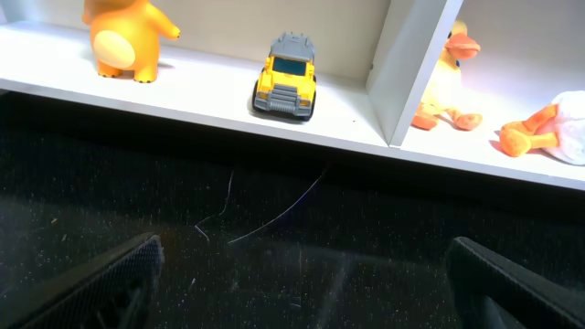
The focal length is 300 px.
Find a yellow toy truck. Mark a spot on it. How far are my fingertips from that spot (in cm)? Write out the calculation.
Where the fingertips would meet: pixel (286, 274), depth ≈ 9.6 cm
Yellow toy truck: pixel (285, 90), depth ≈ 28.2 cm
Forward = object depth − fingertip depth = 28.2 − 9.6 = 18.6 cm
Right of the fingertips ≈ -0.1 cm
Down from the fingertips ≈ -10.7 cm
Straight-line distance = √(forward² + right² + down²) = √(18.6² + (-0.1)² + (-10.7)²) = 21.5 cm
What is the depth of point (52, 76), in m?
0.312
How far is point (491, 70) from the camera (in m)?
0.378
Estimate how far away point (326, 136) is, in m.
0.298
